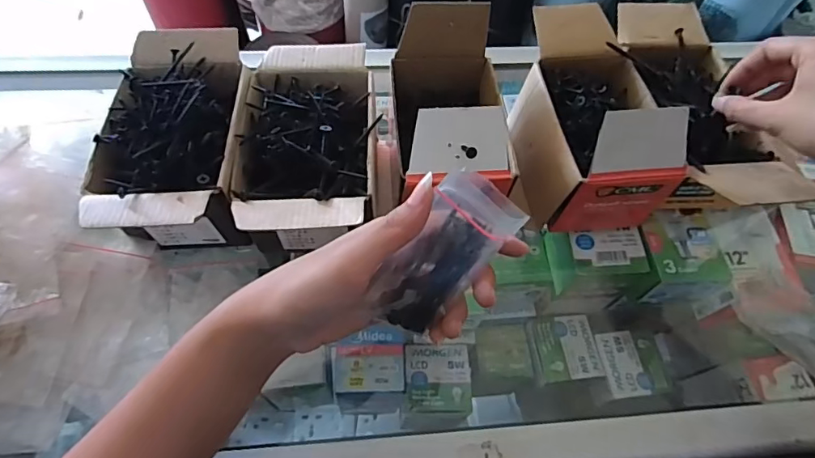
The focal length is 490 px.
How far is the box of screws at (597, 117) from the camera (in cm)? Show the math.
Endpoints: (593, 3), (593, 231)
Real span ≈ 18.6 cm
Span in the image = 231 - 3 = 228 px
Distance = focal length * real span / span in the image = 490 * 18.6 / 228 = 40.0 cm
